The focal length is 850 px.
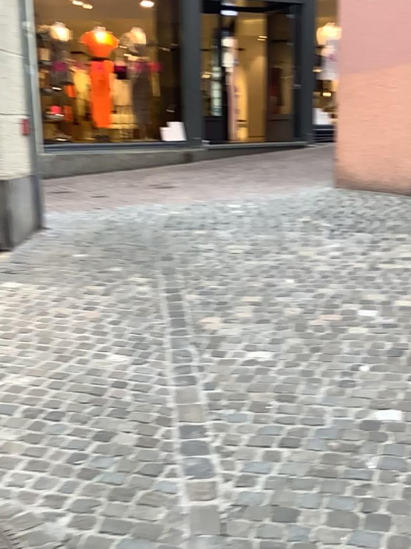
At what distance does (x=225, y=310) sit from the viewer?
15.7 feet

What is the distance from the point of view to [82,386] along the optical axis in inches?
147

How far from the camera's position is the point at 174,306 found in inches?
193

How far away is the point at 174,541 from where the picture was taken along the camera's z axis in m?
2.55

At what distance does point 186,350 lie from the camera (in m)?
4.19

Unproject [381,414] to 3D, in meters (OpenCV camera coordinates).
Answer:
(0.71, 0.56, 3.36)

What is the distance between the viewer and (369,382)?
369cm

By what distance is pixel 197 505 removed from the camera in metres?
2.76

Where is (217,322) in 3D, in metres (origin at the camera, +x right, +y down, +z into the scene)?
(0.07, 0.26, 4.59)

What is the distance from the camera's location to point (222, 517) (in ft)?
8.78

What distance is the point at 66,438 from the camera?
3246 mm

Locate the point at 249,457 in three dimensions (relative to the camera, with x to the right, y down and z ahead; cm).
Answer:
(16, 68, 307)
